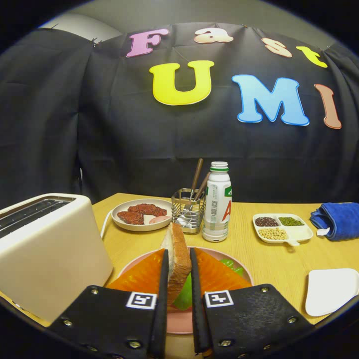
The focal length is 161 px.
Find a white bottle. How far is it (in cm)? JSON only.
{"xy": [216, 202], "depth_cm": 32.0}
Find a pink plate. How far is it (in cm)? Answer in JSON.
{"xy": [239, 269], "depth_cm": 19.5}
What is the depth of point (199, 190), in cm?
43.4
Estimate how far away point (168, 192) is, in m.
0.727
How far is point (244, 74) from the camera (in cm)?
53.4
